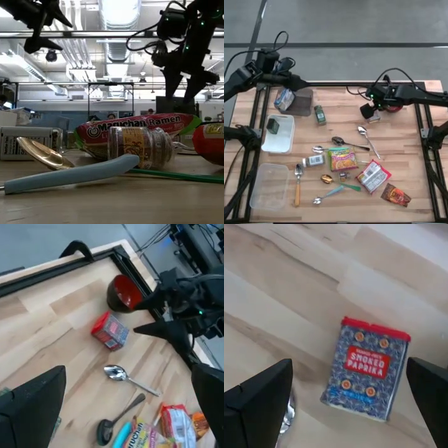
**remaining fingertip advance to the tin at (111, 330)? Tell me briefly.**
About 375 mm, forward only.

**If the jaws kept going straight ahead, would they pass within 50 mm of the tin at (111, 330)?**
Nope.

